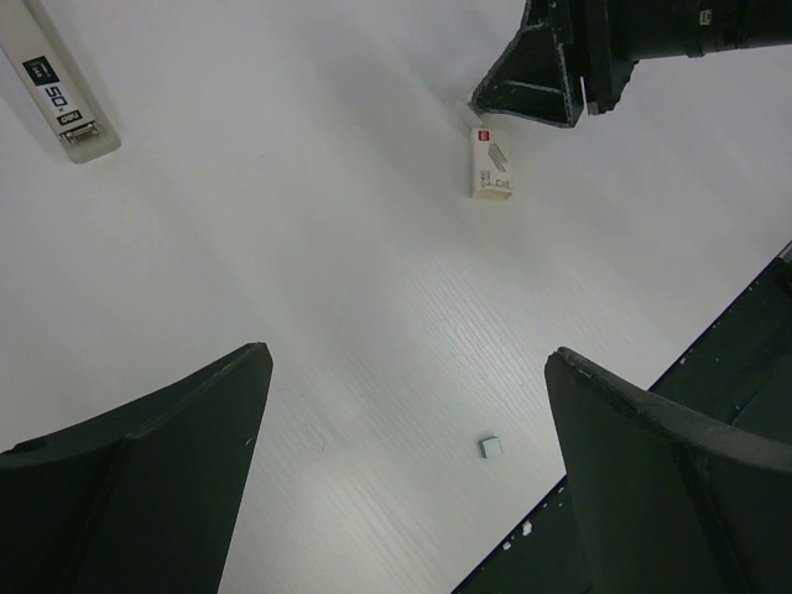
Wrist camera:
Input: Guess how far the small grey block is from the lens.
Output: 13.1 inches
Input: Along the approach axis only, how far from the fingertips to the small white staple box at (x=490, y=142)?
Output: 9.7 inches
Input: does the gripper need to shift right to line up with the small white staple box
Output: Yep
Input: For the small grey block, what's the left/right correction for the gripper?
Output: 2.3 inches to the right
